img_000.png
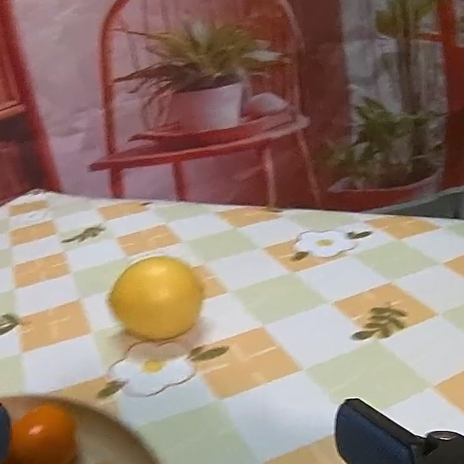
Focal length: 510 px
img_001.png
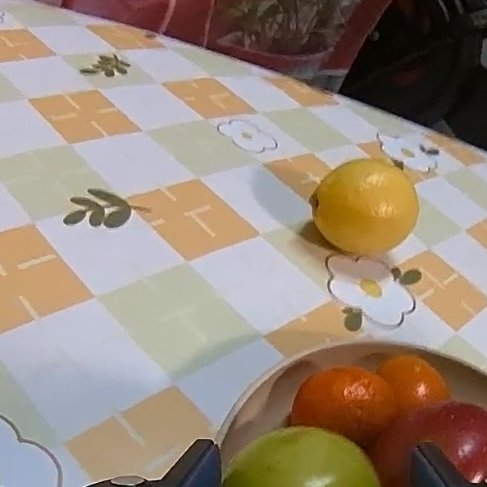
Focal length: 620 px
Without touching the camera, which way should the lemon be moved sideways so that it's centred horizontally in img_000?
Right
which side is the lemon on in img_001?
Right
